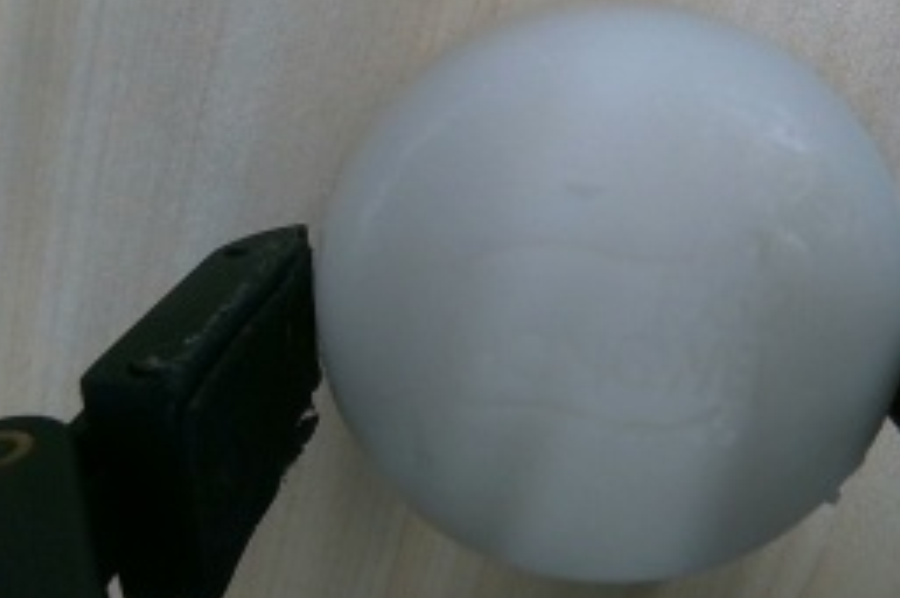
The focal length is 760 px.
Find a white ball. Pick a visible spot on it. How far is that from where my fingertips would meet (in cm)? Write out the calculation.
Where the fingertips would meet: pixel (590, 274), depth ≈ 11.4 cm
White ball: pixel (614, 250), depth ≈ 6.7 cm
Ahead = object depth − fingertip depth = 6.7 − 11.4 = -4.7 cm
Right of the fingertips ≈ -0.2 cm
Down from the fingertips ≈ -0.5 cm
Straight-line distance = √(ahead² + right² + down²) = √((-4.7)² + (-0.2)² + (-0.5)²) = 4.7 cm
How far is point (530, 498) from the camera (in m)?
0.071
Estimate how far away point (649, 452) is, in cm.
7.0
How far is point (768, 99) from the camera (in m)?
0.070
